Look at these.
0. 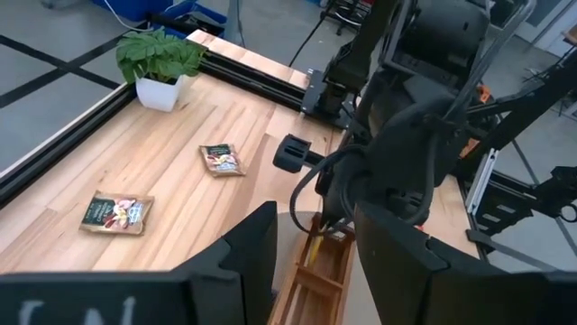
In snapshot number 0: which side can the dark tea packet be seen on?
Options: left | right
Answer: left
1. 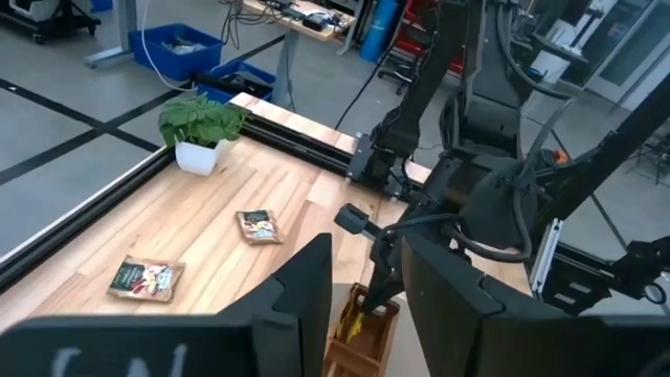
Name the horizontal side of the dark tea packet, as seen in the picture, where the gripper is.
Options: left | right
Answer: right
